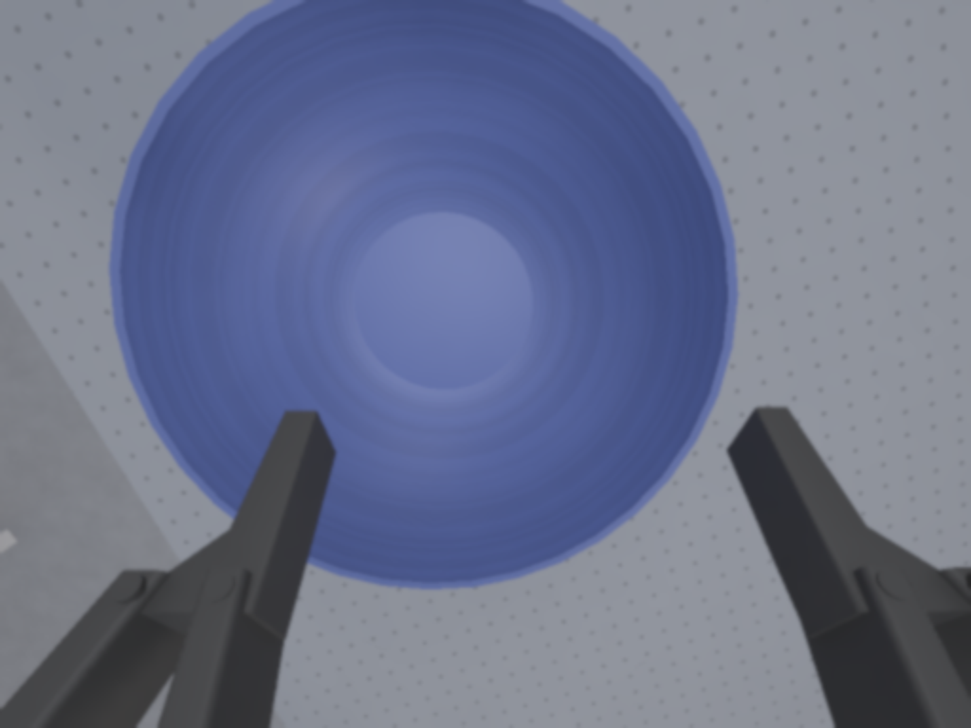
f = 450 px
[request] Distance, please: fingertips to the bowl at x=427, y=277. [mm]
[reply] 108
[request] what's the forward distance to the surface at x=145, y=268 from the fingertips along the gripper's pointing direction
[mm]
[reply] 54
[request] how far to the surface at x=101, y=370 from the fingertips
[mm]
[reply] 211
[request] Must the end effector translate rightward to align with the surface at x=203, y=516? Reply YES or NO.
[reply] NO
[request] How far is the surface at x=203, y=516 beyond where the jaws currently end, along the gripper axis? [mm]
[reply] 38
